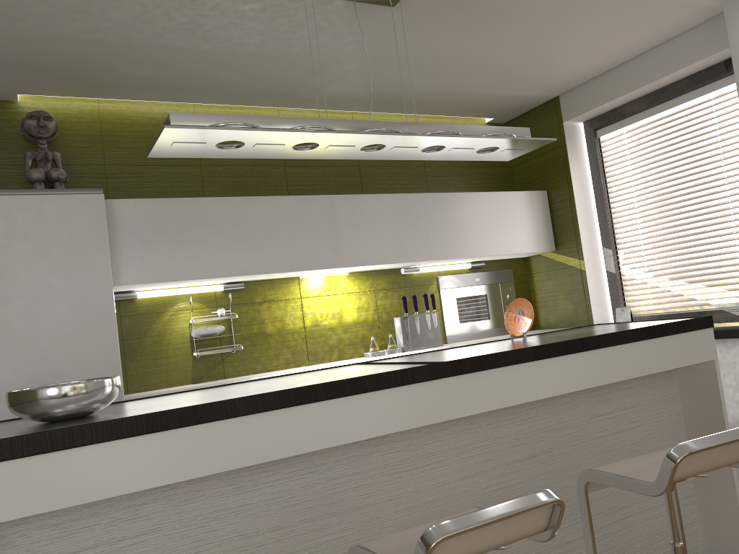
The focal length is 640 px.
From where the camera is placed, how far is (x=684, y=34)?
355cm

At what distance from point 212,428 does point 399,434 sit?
76 centimetres

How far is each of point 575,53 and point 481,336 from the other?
6.34ft

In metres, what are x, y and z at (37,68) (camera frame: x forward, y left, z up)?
(2.97, 1.54, 0.97)

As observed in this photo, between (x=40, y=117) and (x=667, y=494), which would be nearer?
(x=667, y=494)

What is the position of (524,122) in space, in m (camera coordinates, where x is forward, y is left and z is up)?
(4.70, -1.14, 1.14)

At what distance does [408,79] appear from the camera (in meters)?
3.72

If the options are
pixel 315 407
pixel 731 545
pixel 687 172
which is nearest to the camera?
pixel 315 407

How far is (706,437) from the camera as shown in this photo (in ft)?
5.96

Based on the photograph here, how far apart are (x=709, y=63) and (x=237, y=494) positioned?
11.0 ft

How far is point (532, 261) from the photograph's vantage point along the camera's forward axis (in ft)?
15.5

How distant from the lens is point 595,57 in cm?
375

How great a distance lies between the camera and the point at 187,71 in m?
3.22

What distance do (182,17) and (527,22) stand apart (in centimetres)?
164

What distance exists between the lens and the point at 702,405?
2924mm

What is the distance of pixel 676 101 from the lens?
3.81m

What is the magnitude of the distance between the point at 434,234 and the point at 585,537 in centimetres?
225

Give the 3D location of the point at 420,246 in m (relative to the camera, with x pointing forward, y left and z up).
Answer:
(3.97, -0.32, 0.19)

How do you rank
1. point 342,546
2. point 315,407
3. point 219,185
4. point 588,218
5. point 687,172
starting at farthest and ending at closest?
1. point 687,172
2. point 588,218
3. point 219,185
4. point 342,546
5. point 315,407

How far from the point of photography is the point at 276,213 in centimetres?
355

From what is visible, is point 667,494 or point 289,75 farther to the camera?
point 289,75

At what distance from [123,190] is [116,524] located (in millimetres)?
2139
